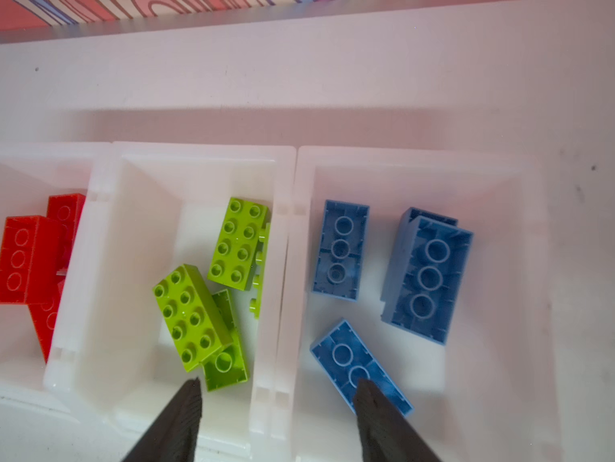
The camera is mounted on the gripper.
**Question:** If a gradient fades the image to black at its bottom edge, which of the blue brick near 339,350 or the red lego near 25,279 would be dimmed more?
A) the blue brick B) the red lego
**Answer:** A

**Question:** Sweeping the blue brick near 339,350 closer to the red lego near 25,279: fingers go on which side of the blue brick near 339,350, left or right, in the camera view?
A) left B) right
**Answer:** B

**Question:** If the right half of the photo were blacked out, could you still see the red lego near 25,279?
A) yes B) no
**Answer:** A

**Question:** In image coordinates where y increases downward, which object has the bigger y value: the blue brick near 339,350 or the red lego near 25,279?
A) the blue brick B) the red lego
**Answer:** A

